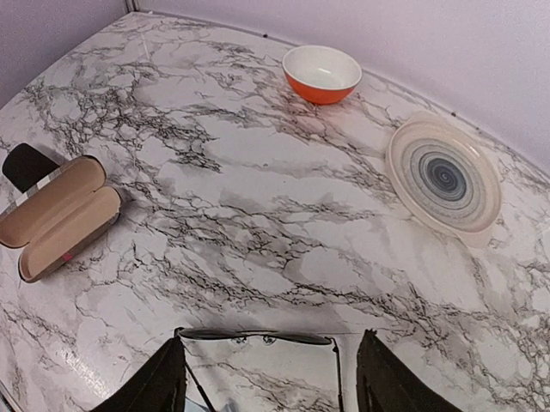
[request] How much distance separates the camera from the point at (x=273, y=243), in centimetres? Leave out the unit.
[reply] 31.4
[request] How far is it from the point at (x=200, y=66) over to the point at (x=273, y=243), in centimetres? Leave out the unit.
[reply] 35.1
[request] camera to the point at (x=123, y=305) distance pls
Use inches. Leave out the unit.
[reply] 10.7
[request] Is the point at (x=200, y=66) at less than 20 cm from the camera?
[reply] No
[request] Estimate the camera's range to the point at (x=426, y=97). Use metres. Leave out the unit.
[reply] 0.466
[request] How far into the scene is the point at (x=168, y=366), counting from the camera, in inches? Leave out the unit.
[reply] 3.0
